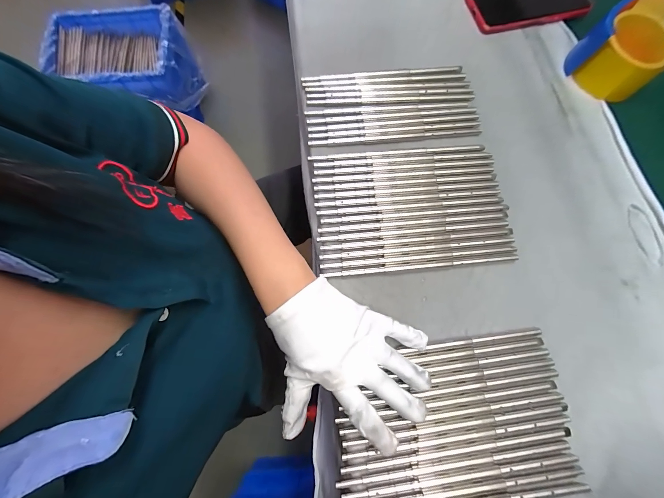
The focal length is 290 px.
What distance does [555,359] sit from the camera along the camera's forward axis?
284mm

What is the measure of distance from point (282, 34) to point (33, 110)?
1.41 meters

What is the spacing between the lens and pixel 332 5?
42.9cm

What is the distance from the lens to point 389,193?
334mm

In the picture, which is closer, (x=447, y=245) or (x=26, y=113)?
(x=26, y=113)

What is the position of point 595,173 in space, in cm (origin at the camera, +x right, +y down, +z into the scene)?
(31.2, -8.9, 34.2)

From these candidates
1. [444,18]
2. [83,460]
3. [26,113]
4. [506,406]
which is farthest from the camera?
[444,18]

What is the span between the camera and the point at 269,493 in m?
0.70

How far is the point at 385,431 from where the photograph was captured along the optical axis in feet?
0.80

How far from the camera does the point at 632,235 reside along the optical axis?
321mm

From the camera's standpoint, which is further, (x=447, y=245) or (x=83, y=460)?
(x=447, y=245)

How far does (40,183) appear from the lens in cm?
15.1

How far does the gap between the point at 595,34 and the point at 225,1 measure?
1.53 metres

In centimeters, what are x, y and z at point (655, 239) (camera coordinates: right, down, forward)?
(35.8, -1.0, 31.9)

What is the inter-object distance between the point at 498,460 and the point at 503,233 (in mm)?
220

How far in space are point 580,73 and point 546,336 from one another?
0.35 m

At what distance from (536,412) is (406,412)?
128 millimetres

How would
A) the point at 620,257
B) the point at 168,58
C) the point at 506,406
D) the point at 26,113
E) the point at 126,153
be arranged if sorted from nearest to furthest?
the point at 26,113 < the point at 126,153 < the point at 506,406 < the point at 620,257 < the point at 168,58

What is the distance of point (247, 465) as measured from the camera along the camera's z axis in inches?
38.02

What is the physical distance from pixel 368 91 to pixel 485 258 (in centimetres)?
25.2

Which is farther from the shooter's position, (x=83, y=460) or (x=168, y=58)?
(x=168, y=58)

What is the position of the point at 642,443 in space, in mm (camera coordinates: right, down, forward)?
(286, 179, 265)

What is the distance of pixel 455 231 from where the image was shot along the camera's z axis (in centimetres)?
32.2
